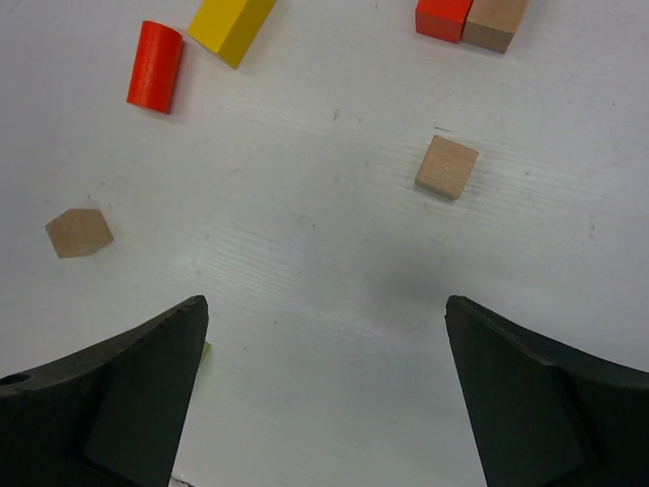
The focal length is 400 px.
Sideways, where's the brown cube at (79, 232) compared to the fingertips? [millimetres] left 161 millimetres
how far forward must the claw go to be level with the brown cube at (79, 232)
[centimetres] about 8.9 centimetres
